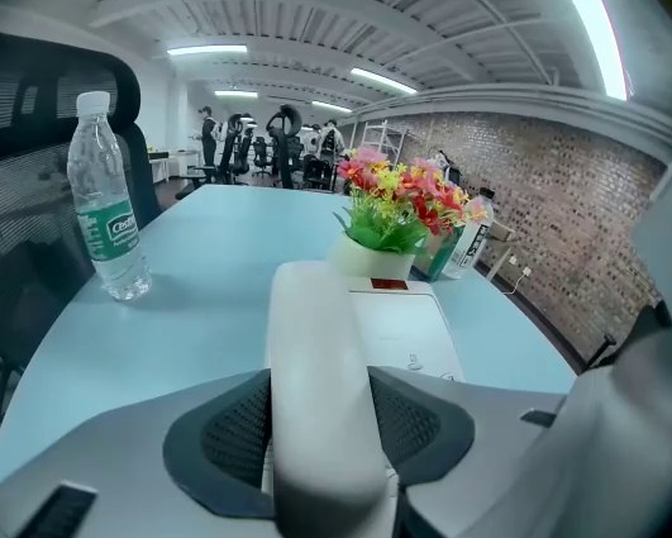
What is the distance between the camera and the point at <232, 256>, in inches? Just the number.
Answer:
11.1
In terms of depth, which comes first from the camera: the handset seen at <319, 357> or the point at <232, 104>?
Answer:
handset seen at <319, 357>
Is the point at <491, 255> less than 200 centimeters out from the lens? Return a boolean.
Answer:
false
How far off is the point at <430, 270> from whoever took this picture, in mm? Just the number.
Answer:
327
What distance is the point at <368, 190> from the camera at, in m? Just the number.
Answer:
0.184
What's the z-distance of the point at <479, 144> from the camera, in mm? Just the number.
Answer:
2491
